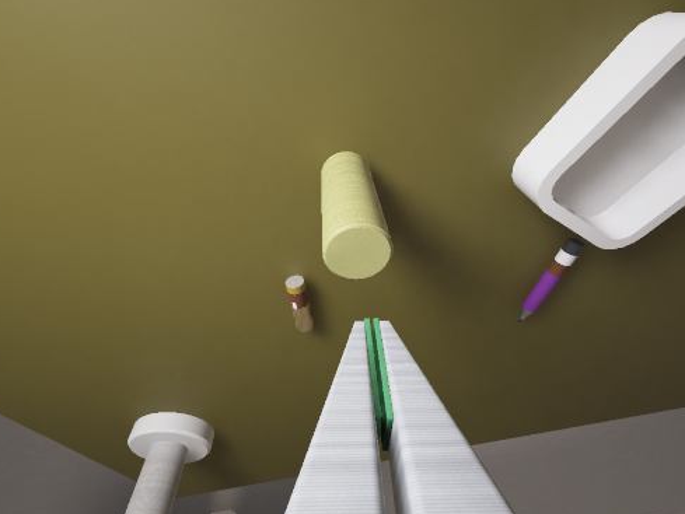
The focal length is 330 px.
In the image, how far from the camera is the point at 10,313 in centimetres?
25.4

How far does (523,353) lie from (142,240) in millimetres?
351

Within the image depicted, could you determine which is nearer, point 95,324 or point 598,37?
point 598,37

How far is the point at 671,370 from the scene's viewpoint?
0.36 m

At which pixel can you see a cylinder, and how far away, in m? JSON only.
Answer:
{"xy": [352, 219], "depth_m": 0.131}

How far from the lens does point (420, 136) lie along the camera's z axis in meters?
0.19

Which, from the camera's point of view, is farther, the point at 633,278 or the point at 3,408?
the point at 3,408

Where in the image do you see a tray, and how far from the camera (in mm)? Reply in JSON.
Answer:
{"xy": [633, 150], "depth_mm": 200}

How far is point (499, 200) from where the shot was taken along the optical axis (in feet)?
0.72

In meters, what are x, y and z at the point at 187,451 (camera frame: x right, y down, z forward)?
(-0.178, 0.223, 0.368)

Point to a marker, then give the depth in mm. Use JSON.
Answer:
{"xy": [551, 276], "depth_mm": 251}

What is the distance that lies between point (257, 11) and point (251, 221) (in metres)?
0.11

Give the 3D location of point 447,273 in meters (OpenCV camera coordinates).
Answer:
(0.082, 0.013, 0.256)

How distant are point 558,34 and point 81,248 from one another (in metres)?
0.31

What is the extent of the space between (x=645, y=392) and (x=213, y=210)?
1.684 ft

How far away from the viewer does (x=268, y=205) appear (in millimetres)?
210

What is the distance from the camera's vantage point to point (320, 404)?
365 millimetres

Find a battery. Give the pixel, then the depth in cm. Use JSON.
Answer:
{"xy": [300, 303], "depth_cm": 24.6}

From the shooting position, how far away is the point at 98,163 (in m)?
0.19

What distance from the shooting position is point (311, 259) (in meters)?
0.24

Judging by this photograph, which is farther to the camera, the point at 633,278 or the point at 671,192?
the point at 633,278
